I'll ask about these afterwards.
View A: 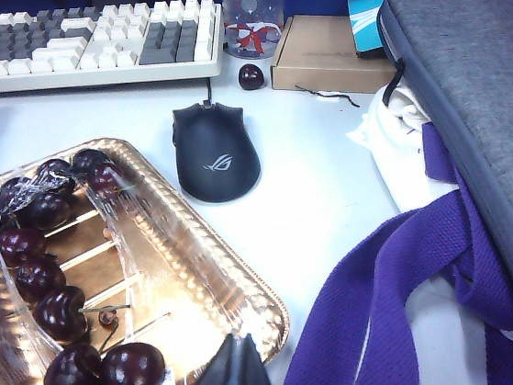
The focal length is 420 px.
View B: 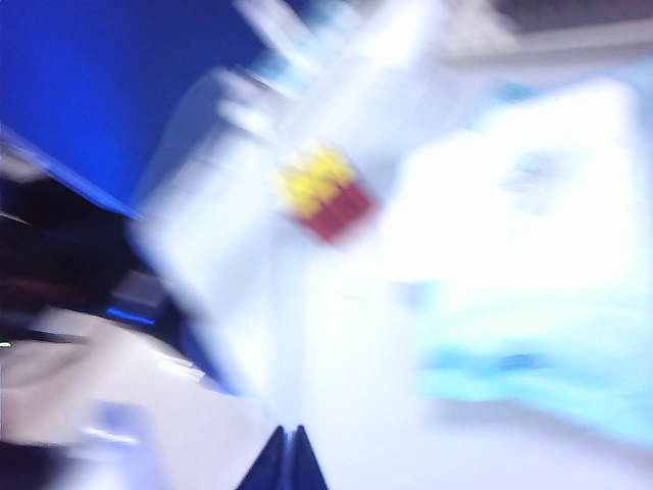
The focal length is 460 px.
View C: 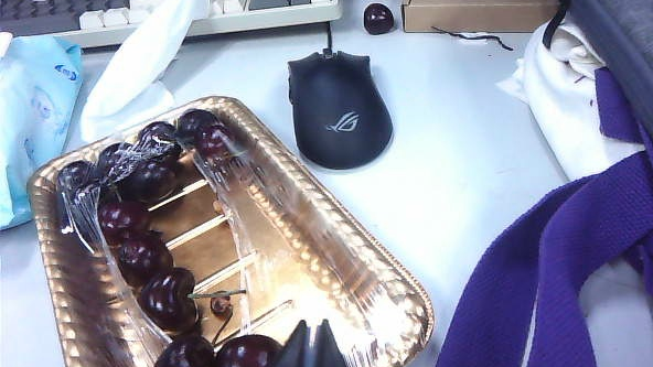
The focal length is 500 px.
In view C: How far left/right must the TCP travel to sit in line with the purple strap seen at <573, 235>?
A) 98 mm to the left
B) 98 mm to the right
B
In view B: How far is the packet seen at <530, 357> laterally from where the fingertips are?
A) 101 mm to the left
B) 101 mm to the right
B
